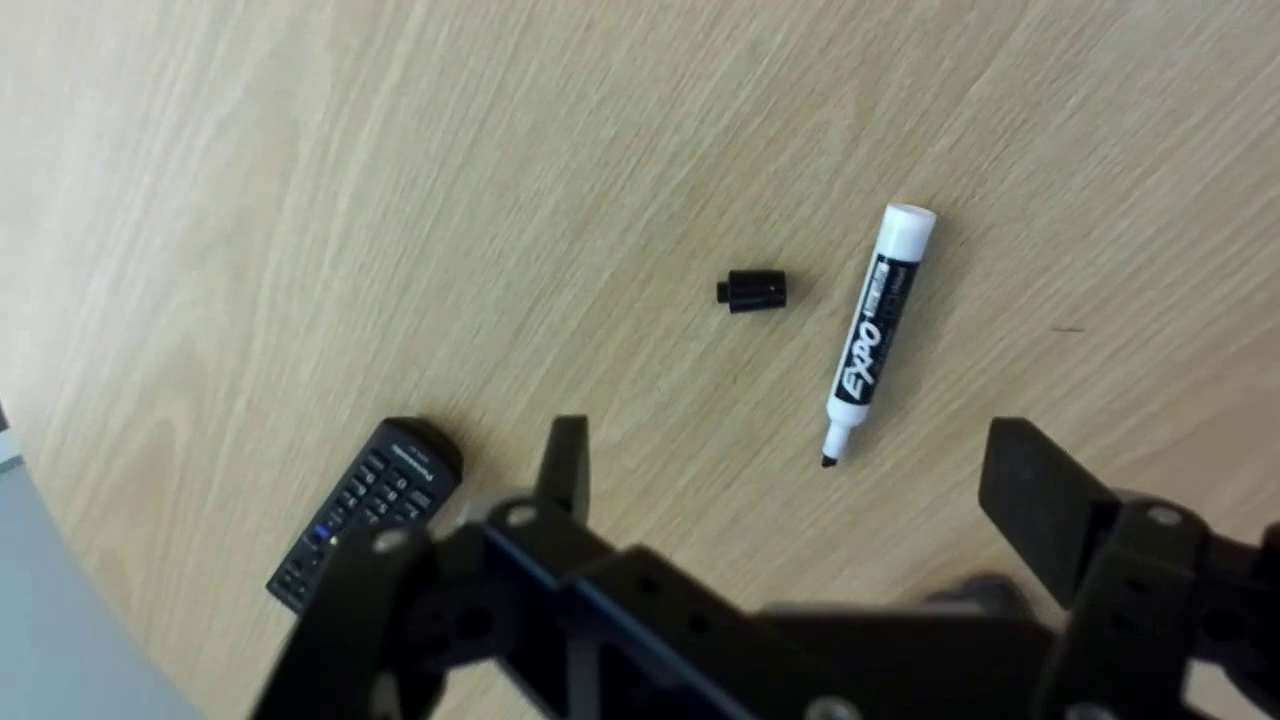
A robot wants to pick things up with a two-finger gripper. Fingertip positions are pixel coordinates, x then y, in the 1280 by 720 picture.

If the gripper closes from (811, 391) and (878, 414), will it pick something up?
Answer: Yes

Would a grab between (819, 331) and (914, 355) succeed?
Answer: Yes

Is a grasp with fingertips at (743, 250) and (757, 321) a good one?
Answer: Yes

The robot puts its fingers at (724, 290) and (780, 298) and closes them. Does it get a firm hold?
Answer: No

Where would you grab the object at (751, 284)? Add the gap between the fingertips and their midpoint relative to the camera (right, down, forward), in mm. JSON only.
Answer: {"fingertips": [[752, 242], [752, 328]], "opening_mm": 38, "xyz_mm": [46, -32, 313]}

